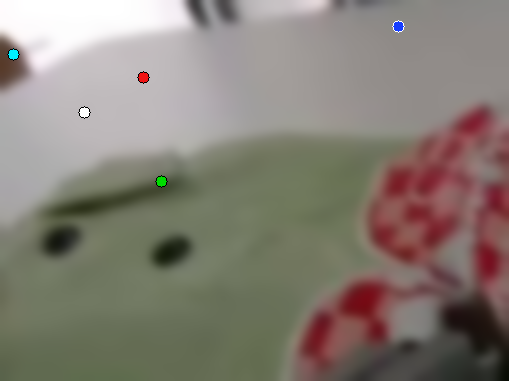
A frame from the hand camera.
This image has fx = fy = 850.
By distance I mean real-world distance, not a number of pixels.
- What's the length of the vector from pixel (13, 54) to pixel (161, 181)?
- 257.4 cm
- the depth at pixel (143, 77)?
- 70.1 cm
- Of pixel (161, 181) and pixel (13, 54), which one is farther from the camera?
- pixel (13, 54)
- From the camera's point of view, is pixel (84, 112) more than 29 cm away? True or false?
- true
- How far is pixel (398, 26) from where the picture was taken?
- 58.2 cm
